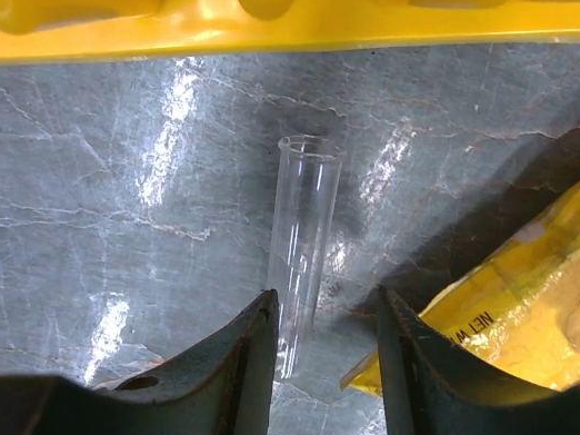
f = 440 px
estimated depth of the test tube:
6.0 inches
the test tube measured width:
0.8 inches
